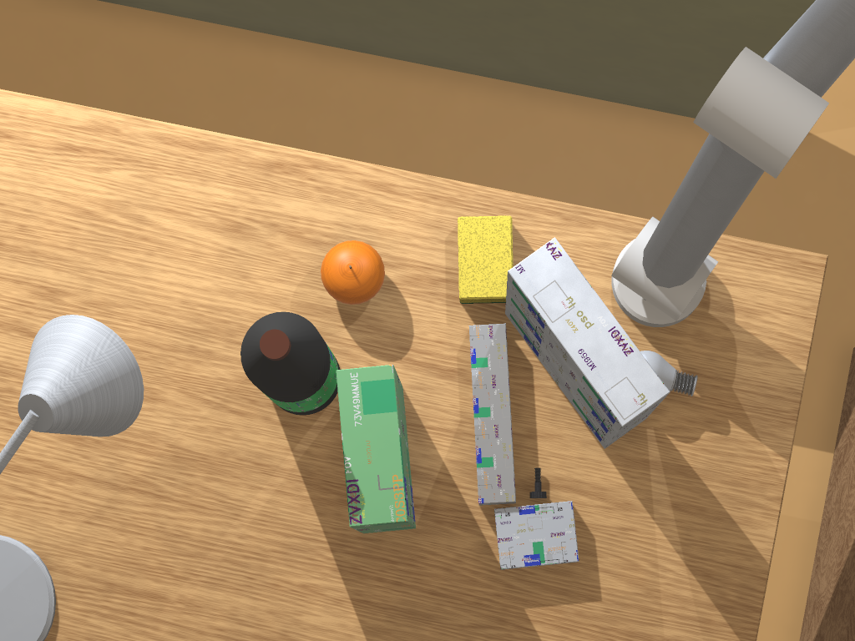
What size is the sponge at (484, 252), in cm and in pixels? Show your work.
Actual span ≈ 10.0 cm
Edges: (484, 216), (486, 302)
Span in the image = √((486 − 484)² + (302 − 216)²) = 86 px
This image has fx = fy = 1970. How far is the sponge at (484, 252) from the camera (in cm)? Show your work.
Depth = focal length × actual span ÷ span in the image = 1970 × 10.0 ÷ 86 = 229.1 cm
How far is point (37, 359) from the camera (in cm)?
191.9
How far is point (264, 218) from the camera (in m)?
2.319
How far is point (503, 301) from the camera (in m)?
2.285
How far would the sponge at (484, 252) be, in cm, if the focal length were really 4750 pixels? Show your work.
Depth = focal length × actual span ÷ span in the image = 4750 × 10.0 ÷ 86 = 552.3 cm
